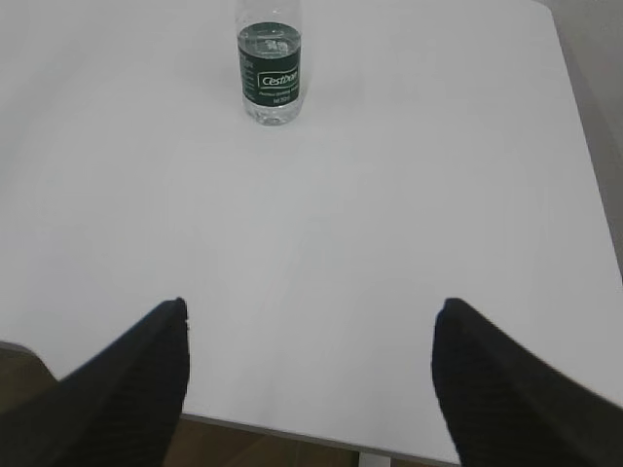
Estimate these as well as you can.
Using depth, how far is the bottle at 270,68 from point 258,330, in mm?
234 mm
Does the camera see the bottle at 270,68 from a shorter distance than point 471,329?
no
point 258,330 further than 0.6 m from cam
no
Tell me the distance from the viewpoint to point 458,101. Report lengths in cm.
52.2 cm
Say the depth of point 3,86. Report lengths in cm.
51.6 cm
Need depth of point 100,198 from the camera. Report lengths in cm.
42.7 cm
